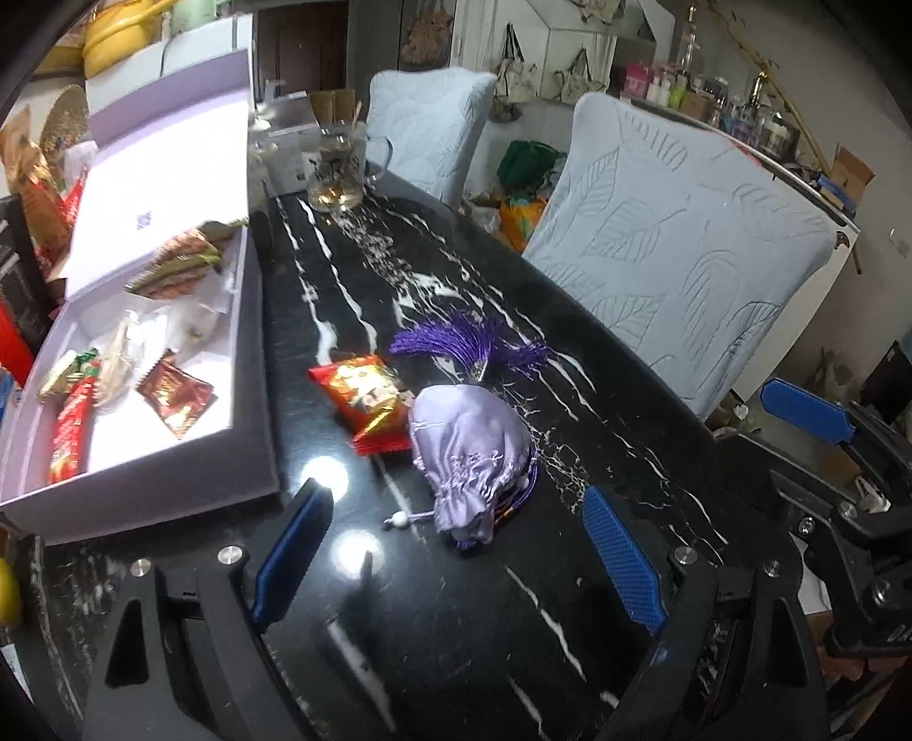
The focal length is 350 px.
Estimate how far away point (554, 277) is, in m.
0.524
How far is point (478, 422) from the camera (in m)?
0.155
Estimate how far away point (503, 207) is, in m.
1.397
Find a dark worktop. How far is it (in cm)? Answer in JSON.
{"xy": [445, 627], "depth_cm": 12.8}
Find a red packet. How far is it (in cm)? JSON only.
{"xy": [365, 399], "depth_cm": 16.8}
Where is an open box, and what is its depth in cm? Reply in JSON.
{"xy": [251, 399], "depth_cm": 15.9}
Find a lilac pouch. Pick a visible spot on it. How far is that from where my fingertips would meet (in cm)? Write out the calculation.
Where the fingertips would meet: pixel (453, 477), depth ≈ 13.1 cm
Lilac pouch: pixel (471, 451), depth ≈ 14.7 cm
Forward = object depth - fingertip depth = 14.7 - 13.1 = 1.6 cm
Right of the fingertips ≈ 0.7 cm
Down from the fingertips ≈ -0.7 cm
Total distance = √(forward² + right² + down²) = √(1.6² + 0.7² + (-0.7)²) = 1.9 cm
